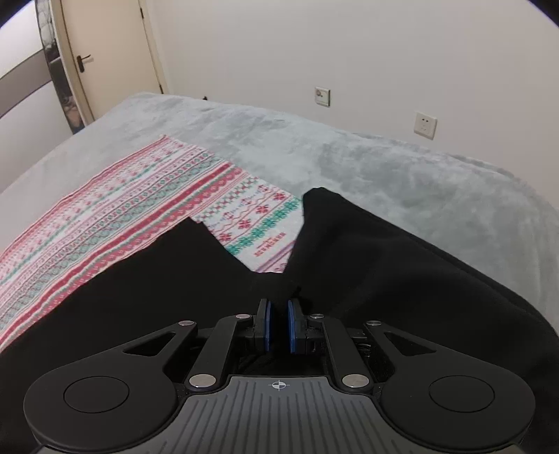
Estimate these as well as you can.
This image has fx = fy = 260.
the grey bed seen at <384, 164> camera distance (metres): 0.307
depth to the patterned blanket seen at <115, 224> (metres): 0.309
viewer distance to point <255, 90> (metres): 1.320
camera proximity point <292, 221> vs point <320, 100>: point <292, 221>
